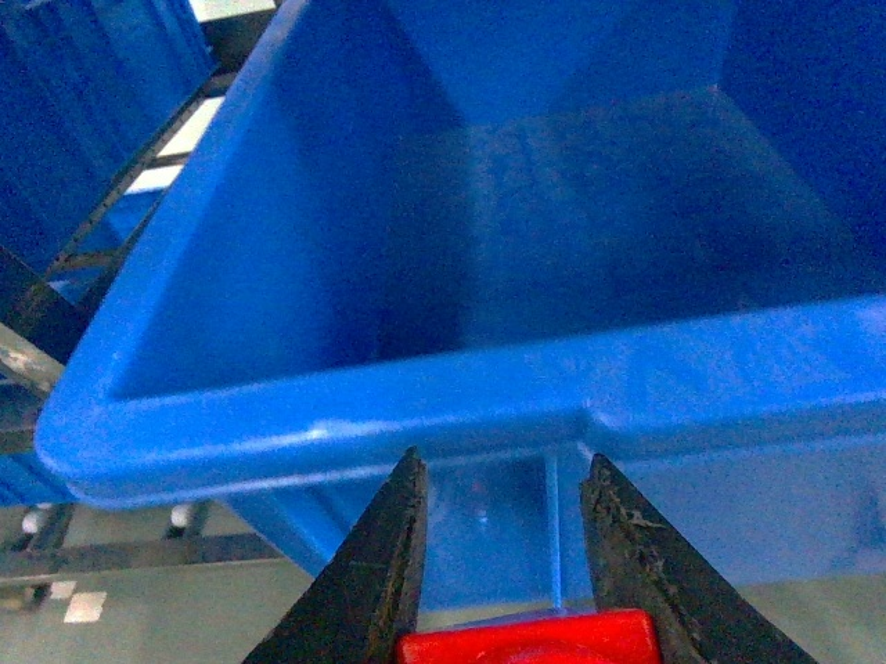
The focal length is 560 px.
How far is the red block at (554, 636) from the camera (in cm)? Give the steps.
Real size ≈ 3.2 cm
Opposite edges: (404, 636), (655, 636)
Apparent size = 655 - 404 = 251 px
Distance = focal length * real size / apparent size = 560 * 3.2 / 251 = 7.1 cm
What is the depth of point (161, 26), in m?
0.742
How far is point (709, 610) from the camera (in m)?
0.064
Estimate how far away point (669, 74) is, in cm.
49.5
